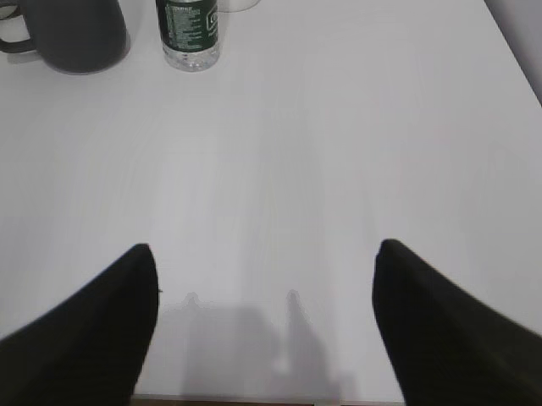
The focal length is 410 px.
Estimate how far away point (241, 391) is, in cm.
25.2
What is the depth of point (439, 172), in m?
0.358
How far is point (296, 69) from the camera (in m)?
0.426
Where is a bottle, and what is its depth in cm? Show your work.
Pixel: (189, 21)
Endpoints: (161, 36), (218, 34)
Size in the image = sqrt((218 - 161)^2 + (36 - 34)^2) = 57 px
Actual size: about 5.2 cm
Depth = focal length * actual size / size in the image = 410 * 5.2 / 57 = 37.4 cm
